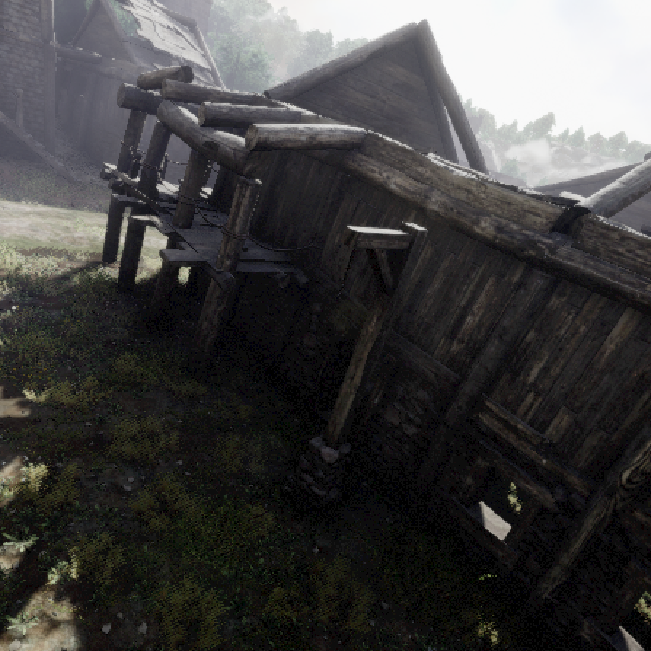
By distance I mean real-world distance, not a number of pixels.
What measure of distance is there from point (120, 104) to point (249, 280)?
5.87 meters

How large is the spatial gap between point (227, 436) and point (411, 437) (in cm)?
351

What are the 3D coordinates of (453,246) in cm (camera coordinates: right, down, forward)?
(215, -129, 816)

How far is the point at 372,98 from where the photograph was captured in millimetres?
15233

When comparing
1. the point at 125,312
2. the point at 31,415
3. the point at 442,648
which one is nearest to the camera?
the point at 442,648

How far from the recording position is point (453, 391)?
7.83 meters

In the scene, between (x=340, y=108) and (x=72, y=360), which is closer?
(x=72, y=360)

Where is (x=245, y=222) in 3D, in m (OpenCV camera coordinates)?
(-1.54, -1.91, 9.09)

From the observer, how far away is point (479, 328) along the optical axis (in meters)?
7.64

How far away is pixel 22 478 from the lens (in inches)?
252

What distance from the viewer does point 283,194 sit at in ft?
38.0

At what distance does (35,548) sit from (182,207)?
751 centimetres

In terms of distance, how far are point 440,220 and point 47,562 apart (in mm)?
7744

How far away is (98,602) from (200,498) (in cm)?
220

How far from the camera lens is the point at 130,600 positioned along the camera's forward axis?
17.3ft

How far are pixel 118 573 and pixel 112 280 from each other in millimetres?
10148

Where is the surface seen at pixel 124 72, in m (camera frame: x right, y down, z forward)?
(-9.46, -11.69, 23.06)

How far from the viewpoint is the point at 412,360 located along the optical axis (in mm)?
8514

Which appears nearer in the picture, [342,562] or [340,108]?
[342,562]

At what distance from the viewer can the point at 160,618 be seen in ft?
17.0

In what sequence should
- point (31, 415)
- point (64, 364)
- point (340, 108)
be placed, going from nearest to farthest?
point (31, 415) → point (64, 364) → point (340, 108)

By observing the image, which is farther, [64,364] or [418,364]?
[64,364]

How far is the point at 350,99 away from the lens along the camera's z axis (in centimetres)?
1480
